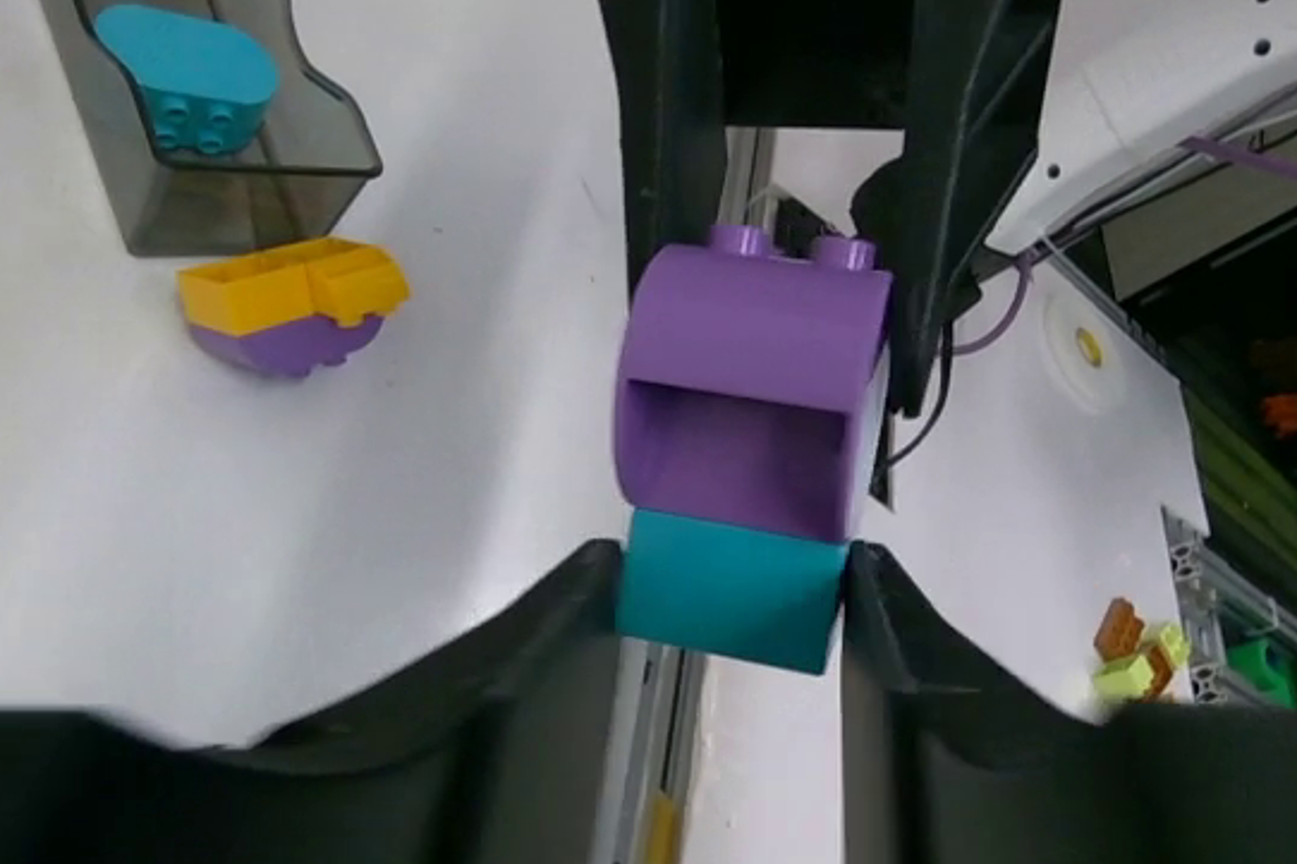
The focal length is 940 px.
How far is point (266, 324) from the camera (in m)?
0.337
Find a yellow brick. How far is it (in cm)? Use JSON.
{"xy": [290, 278], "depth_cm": 34.0}
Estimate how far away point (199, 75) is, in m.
0.360
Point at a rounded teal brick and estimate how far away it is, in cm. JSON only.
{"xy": [187, 75], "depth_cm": 35.7}
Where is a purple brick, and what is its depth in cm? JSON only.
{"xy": [750, 372], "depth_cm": 12.0}
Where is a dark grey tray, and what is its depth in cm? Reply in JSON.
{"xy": [226, 178], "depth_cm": 32.1}
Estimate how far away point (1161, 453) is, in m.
0.949
